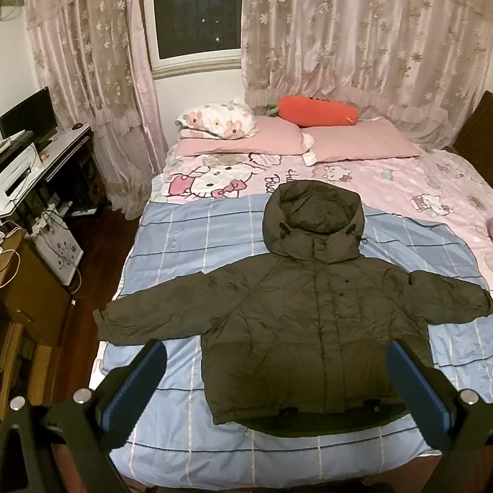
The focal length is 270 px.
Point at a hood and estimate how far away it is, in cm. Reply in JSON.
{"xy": [312, 219], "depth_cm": 85.9}
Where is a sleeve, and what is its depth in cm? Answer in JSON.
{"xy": [184, 306], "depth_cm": 69.8}
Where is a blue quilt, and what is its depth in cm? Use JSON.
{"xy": [177, 447], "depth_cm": 48.8}
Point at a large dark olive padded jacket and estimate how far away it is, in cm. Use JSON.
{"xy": [295, 324], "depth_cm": 69.4}
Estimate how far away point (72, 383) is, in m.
0.98
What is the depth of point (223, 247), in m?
0.88
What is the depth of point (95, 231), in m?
1.62
